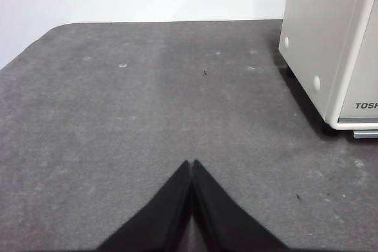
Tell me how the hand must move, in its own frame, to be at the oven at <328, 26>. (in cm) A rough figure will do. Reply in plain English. It's 14 cm right, 3 cm up and 20 cm forward.
